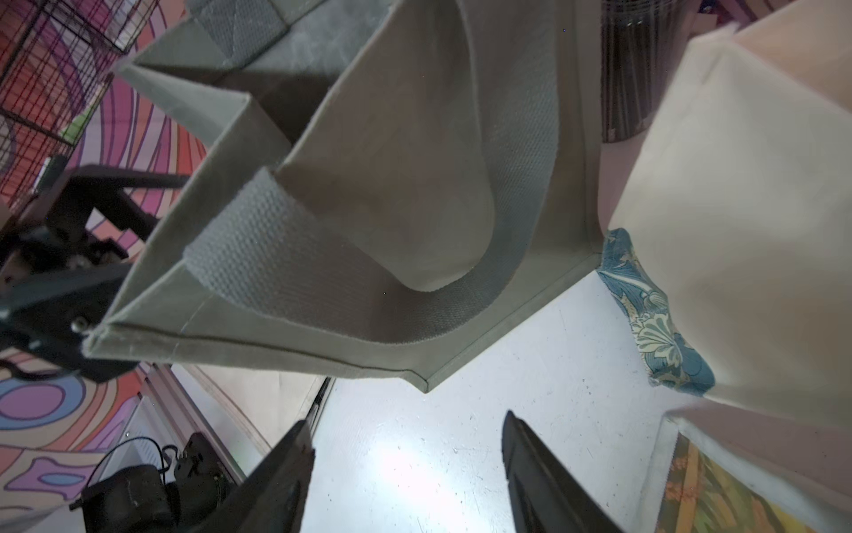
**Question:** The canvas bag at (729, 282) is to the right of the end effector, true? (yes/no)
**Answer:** yes

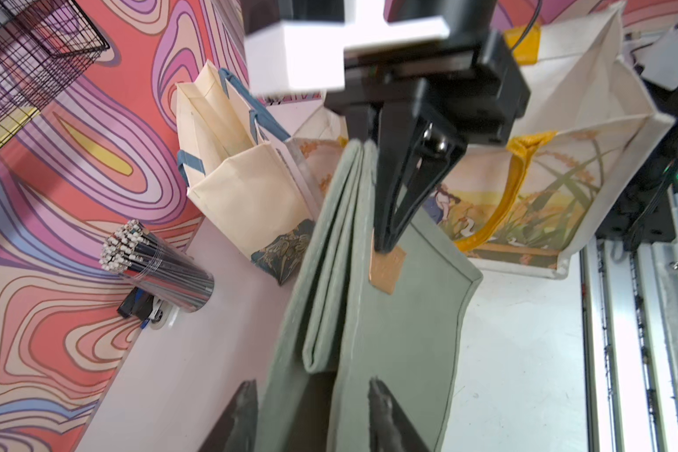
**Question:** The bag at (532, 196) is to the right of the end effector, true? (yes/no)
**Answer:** yes

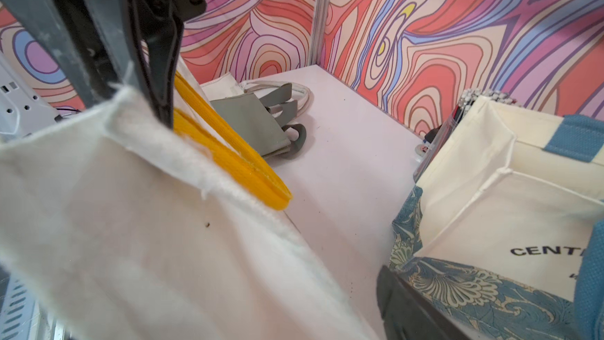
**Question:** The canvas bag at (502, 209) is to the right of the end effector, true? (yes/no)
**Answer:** yes

